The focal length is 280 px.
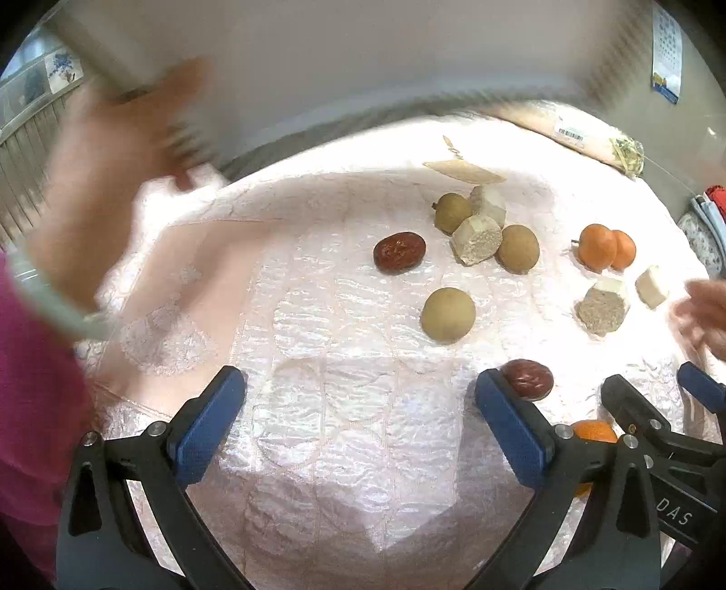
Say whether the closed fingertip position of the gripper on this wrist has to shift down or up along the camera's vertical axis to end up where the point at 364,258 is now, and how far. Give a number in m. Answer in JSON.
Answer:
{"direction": "up", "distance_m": 0.055}

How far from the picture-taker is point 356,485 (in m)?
0.088

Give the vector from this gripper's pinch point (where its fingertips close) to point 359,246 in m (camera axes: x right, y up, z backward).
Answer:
(0.000, 0.063, -0.028)

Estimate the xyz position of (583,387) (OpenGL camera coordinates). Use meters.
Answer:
(0.115, -0.047, -0.103)

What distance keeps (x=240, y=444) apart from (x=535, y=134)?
18.85 inches

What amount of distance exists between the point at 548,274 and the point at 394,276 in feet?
0.331

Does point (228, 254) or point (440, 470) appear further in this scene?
point (228, 254)

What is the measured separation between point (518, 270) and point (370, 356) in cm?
10.0

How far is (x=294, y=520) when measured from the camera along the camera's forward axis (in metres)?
0.078

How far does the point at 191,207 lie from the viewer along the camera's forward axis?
0.191 m

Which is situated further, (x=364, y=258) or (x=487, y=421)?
(x=364, y=258)

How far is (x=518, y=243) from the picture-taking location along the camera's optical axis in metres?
0.136

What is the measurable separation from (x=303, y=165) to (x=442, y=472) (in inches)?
9.32

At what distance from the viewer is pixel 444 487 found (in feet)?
0.280

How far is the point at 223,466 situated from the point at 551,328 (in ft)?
0.564

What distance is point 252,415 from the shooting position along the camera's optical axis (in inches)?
4.05

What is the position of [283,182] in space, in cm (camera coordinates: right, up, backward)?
(-6.0, 9.0, -20.3)

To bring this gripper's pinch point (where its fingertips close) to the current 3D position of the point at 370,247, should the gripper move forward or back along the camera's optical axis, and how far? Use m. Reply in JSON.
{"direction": "forward", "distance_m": 0.028}

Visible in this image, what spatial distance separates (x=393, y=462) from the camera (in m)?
0.093

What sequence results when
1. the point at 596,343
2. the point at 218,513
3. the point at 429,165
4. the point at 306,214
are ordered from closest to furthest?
1. the point at 218,513
2. the point at 596,343
3. the point at 306,214
4. the point at 429,165

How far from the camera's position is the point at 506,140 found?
27.7 cm

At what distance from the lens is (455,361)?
11.7 centimetres

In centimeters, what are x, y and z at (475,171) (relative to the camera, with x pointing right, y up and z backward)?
(10.5, 11.2, -21.8)

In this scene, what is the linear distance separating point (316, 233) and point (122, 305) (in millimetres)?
140

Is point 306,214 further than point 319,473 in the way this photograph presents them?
Yes

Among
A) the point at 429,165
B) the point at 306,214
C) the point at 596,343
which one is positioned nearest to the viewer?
the point at 596,343

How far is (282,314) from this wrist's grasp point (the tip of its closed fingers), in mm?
45
